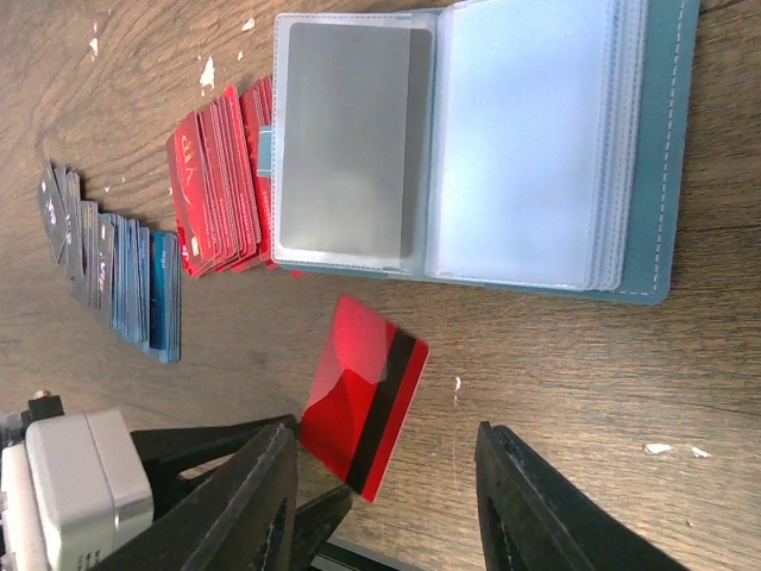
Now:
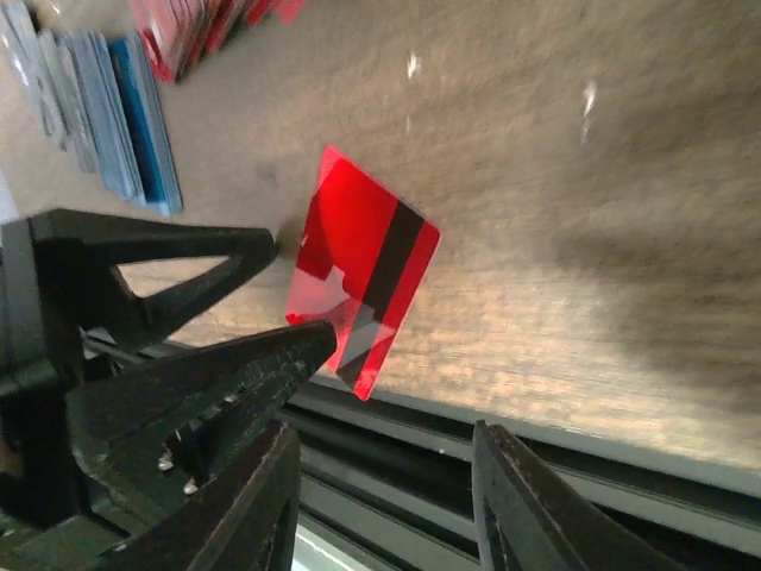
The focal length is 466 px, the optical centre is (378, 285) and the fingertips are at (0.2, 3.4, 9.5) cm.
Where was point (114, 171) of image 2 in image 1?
[124, 318]
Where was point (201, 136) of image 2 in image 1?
[209, 317]
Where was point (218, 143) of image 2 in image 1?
[222, 326]
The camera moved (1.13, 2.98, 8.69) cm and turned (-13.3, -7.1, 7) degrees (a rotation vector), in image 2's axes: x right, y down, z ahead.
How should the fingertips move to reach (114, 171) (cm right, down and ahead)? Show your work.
Same point in image 1: (124, 318)
Lens distortion: small
Corrected for the turn = (124, 318) rotated by (13.3, 7.1, -7) degrees = (193, 236)
Disparity in x = 193 - 114 = 79 px
Pixels from centre = 193 - 378 = -185 px
Depth = (focal length · move right - pixels from centre · move ahead) / disparity = (466 · 1.13 - (-185) · 8.69) / 79 = (526.58 - (-1607.65)) / 79 = 2134.23 / 79 = 27.0 cm
Right of the camera ≈ -15.4 cm
Down from the camera ≈ -6.7 cm
Offset = (right, down, depth) - fingertips = (-15.4, -6.7, 27.0) - (0.2, 3.4, 9.5) = (-15.6, -10.1, 17.5) cm
Would the fingertips close on that exact spot? no
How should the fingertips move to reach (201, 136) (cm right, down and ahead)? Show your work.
Same point in image 1: (209, 317)
Lens distortion: small
Corrected for the turn = (209, 317) rotated by (13.3, 7.1, -7) degrees = (270, 225)
Disparity in y = 225 - 136 = 89 px
Pixels from centre = 225 - 285 = -60 px
Depth = (focal length · move down - pixels from centre · move ahead) / disparity = (466 · 2.98 - (-60) · 8.69) / 89 = (1388.68 - (-521.4)) / 89 = 1910.08 / 89 = 21.5 cm
Right of the camera = (x - centre x) · depth / focal length = (201 - 378) · 21.5 / 466 = -8.2 cm
Down from the camera = (y - centre y) · depth / focal length = (136 - 285) · 21.5 / 466 = -6.9 cm
Offset = (right, down, depth) - fingertips = (-8.2, -6.9, 21.5) - (0.2, 3.4, 9.5) = (-8.4, -10.3, 12.0) cm
Would the fingertips close on that exact spot? no
